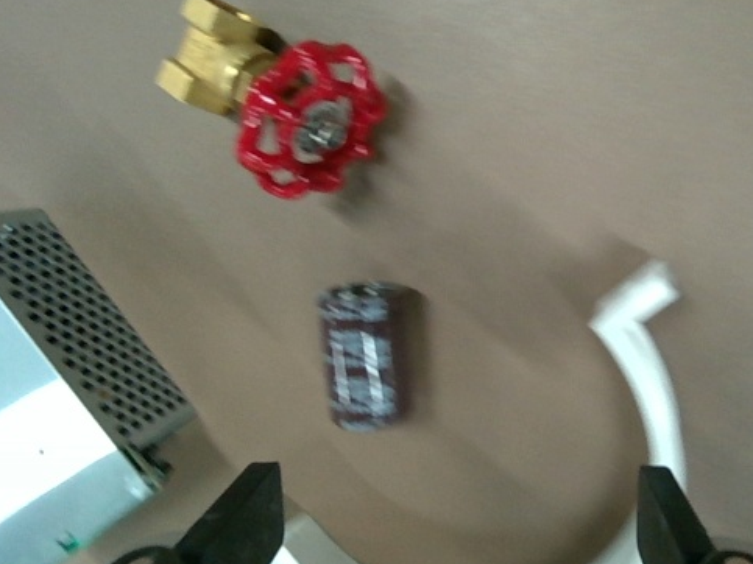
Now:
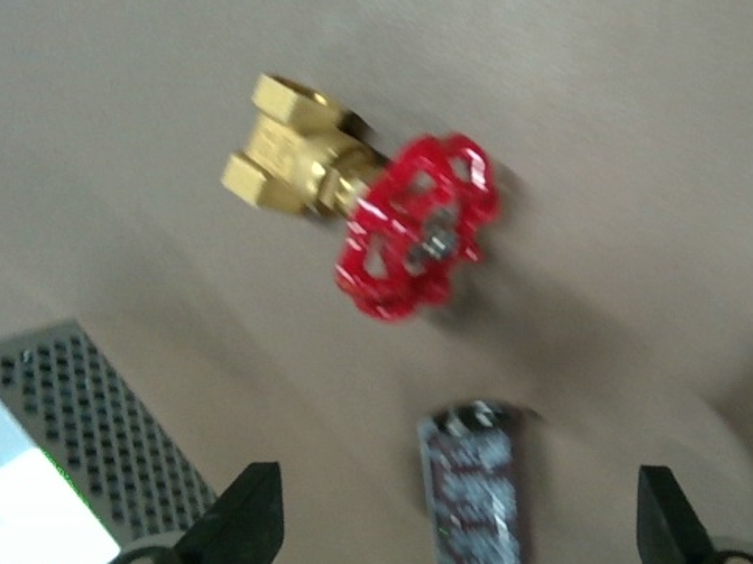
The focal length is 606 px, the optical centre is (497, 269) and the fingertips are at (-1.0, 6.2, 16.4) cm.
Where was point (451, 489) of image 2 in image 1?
[338, 345]
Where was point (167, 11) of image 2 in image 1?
out of view
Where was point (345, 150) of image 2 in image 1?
[255, 56]
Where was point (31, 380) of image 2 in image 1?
[0, 250]
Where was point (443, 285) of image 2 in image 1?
[335, 174]
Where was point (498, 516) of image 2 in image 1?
[378, 370]
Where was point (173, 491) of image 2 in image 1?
[121, 352]
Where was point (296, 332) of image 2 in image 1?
[225, 220]
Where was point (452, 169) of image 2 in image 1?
[335, 70]
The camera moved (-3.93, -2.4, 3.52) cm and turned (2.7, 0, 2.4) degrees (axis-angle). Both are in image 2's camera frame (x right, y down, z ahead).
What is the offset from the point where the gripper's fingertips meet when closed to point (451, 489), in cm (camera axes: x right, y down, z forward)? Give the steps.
In image 1: (338, 345)
Lens distortion: small
Corrected for the turn = (338, 345) rotated by (-2.7, 0, -2.4) degrees = (341, 381)
Disparity in x = 341 - 451 = -110 px
Pixels from centre = 341 - 497 = -156 px
Depth = (focal length · move right - pixels from centre · move ahead) / disparity = (606 · (-3.93) - (-156) · 3.52) / (-110) = (-2381.58 - (-549.12)) / (-110) = -1832.46 / (-110) = 16.7 cm
Right of the camera = (x - centre x) · depth / focal length = (451 - 497) · 16.7 / 606 = -1.3 cm
Down from the camera = (y - centre y) · depth / focal length = (489 - 269) · 16.7 / 606 = 6.1 cm
From the fingertips = (right, down, depth) - fingertips = (-1.3, 6.1, 16.7) - (-1.0, 6.2, 16.4) = (-0.3, -0.1, 0.3) cm
Would closing now pinch that exact spot? yes
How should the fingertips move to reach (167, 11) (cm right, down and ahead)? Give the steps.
In image 1: out of view, so can't triangulate
Depth ≈ 18.7 cm
Right of the camera ≈ -10.3 cm
Down from the camera ≈ -8.1 cm
From the fingertips = (right, down, depth) - fingertips = (-10.3, -8.1, 18.7) - (-1.0, 6.2, 16.4) = (-9.3, -14.3, 2.3) cm
Would closing now pinch that exact spot? no
